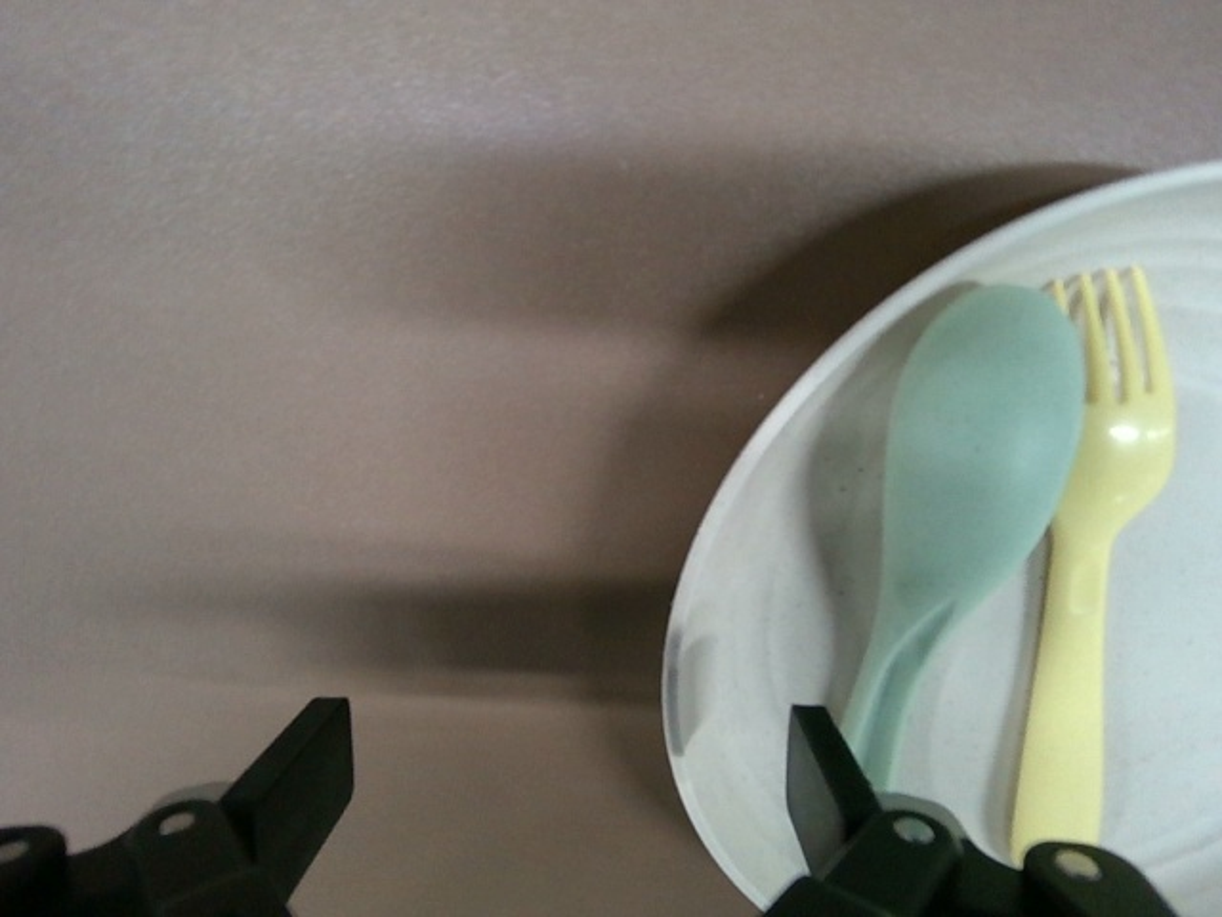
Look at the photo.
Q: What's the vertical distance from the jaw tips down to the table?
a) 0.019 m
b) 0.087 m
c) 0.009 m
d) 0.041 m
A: a
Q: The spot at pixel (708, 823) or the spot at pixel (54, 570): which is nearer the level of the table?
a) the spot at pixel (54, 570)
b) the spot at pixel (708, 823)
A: a
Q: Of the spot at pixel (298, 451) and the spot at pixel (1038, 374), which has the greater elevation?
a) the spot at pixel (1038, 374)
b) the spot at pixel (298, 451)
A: a
